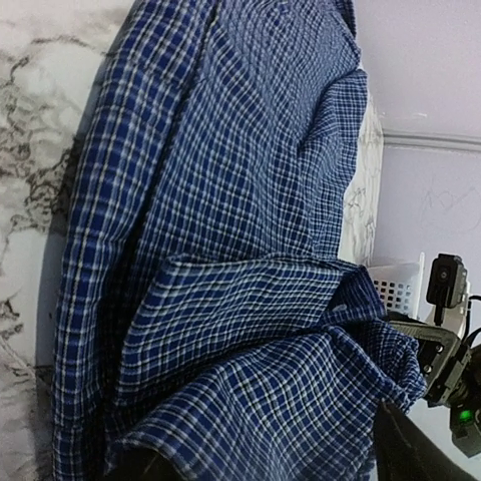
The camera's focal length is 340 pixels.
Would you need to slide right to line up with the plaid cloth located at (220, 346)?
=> No
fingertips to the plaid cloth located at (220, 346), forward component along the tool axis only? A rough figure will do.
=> 5 centimeters
